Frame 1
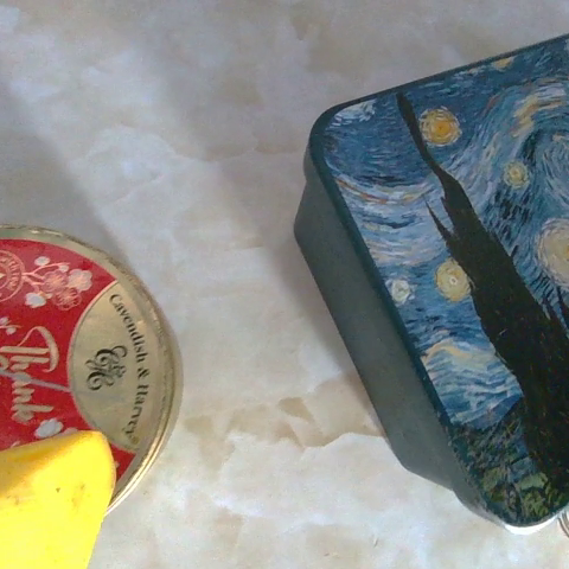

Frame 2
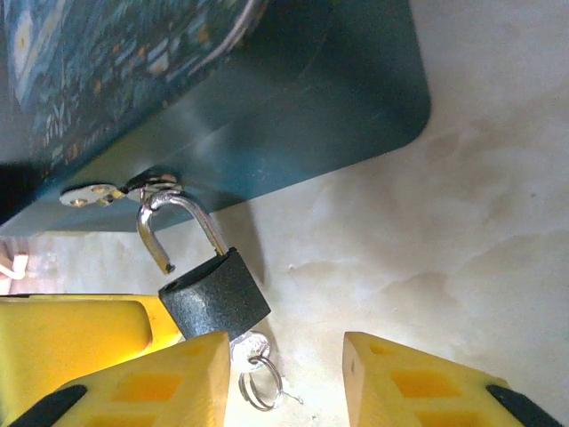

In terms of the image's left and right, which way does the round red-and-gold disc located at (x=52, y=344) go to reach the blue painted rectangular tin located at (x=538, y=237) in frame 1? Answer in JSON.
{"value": "right"}

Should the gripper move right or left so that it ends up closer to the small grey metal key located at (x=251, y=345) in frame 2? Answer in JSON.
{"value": "left"}

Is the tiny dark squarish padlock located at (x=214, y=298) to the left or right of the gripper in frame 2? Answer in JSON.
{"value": "left"}

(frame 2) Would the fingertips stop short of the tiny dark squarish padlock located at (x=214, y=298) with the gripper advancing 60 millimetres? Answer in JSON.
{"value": false}

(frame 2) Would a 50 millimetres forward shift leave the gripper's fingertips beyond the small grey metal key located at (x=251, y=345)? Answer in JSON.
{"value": true}

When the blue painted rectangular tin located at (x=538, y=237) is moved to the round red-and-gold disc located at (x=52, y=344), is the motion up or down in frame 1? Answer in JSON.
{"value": "down"}

